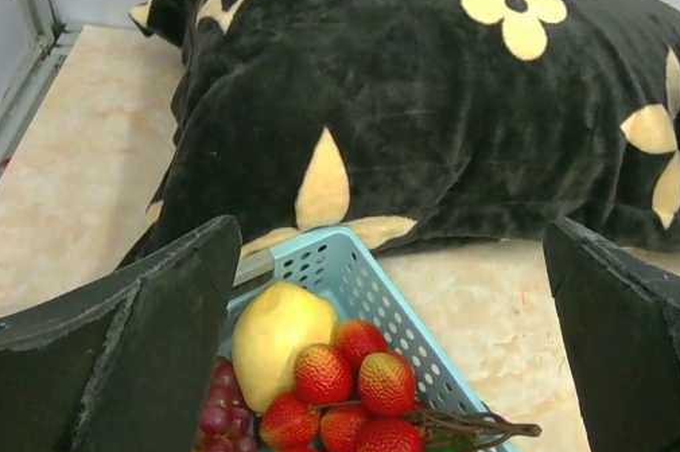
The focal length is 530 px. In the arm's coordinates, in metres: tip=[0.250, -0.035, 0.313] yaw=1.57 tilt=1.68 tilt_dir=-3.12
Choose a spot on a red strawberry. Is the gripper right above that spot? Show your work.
Red strawberry: at (291, 424)
Going straight down, the gripper lands: below the picture
Gap right in the picture ≈ -0.019 m
Gap up in the picture ≈ 0.028 m
Picture right, in the arm's axes = (cos(yaw), sin(yaw)) = (cos(1.57), sin(1.57)) = (0.001, 1.000)
Picture up, in the arm's axes = (-sin(yaw), cos(yaw)) = (-1.000, 0.001)
Move = gap right · picture right + gap up · picture up = -0.019 · (0.001, 1.000) + 0.028 · (-1.000, 0.001) = (-0.028, -0.019) m
Target = tip + move = (0.250, -0.035) + (-0.028, -0.019) = (0.222, -0.054) m
Distance to move = √((-0.028)² + (-0.019)²) = 0.034 m
Lined up (within 0.02 m)? 0.034 ≥ 0.02, so no
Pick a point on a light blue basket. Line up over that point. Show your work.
Light blue basket: at (326, 260)
Going straight down, the gripper lands: below the picture
Gap right in the picture ≈ -0.008 m
Gap up in the picture ≈ 0.157 m
Picture right, in the arm's axes = (cos(yaw), sin(yaw)) = (cos(1.57), sin(1.57)) = (0.001, 1.000)
Picture up, in the arm's axes = (-sin(yaw), cos(yaw)) = (-1.000, 0.001)
Move = gap right · picture right + gap up · picture up = -0.008 · (0.001, 1.000) + 0.157 · (-1.000, 0.001) = (-0.157, -0.008) m
Target = tip + move = (0.250, -0.035) + (-0.157, -0.008) = (0.093, -0.043) m
Distance to move = √((-0.157)² + (-0.008)²) = 0.157 m
Already lined up (within 0.02 m)? 0.157 ≥ 0.02, so no
